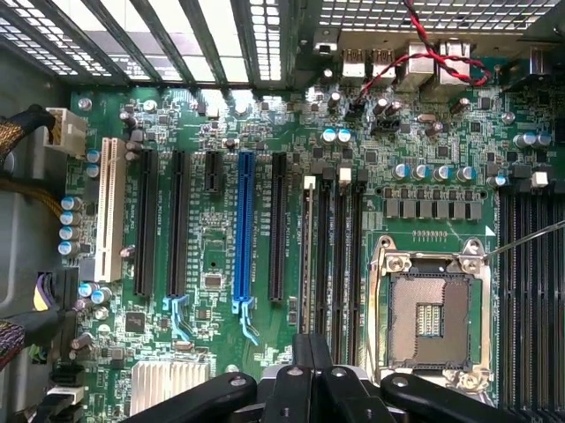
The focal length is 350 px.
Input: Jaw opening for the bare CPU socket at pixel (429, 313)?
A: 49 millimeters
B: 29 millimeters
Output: A
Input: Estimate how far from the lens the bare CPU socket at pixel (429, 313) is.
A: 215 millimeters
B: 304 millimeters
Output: A
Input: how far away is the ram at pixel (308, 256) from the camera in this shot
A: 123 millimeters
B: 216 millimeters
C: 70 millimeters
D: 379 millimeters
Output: B
